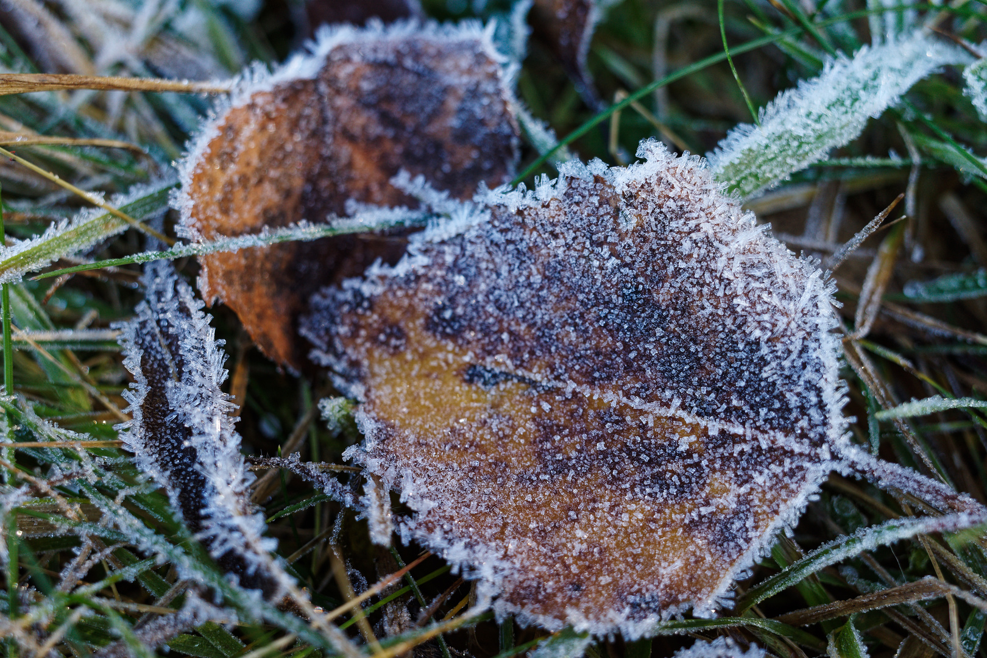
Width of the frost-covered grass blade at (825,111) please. 0.6 cm.
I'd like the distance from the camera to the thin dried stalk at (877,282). 7.3 cm.
